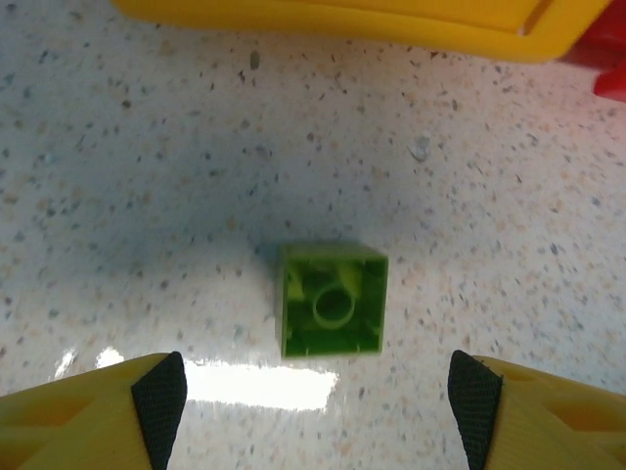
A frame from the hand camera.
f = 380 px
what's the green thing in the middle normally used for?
It's a toy building brick, used for snapping together with others to build things.
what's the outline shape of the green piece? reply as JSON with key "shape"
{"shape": "square"}
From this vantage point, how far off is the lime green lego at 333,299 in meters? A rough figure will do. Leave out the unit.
0.12
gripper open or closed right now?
It's open
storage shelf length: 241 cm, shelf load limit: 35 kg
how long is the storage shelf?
The storage shelf is 241 cm long.
